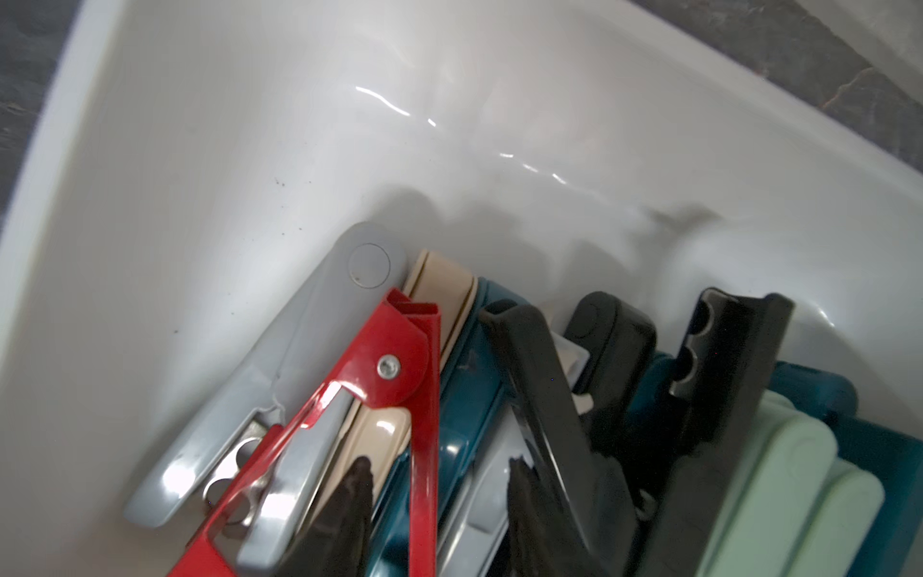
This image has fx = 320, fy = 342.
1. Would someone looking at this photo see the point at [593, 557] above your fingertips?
no
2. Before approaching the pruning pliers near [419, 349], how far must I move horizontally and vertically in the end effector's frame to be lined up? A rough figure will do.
0.01 m to the left, then 0.03 m up
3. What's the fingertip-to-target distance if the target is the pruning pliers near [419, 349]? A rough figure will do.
0.03 m
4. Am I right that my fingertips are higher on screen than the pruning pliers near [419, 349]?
no
